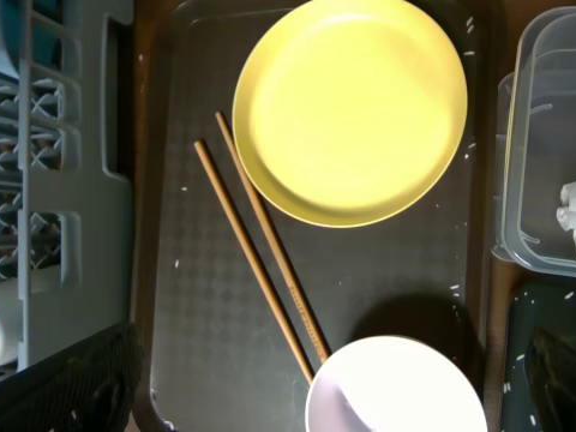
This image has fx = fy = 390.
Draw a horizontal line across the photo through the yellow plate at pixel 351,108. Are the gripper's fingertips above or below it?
Below
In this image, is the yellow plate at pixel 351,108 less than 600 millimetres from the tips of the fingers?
Yes
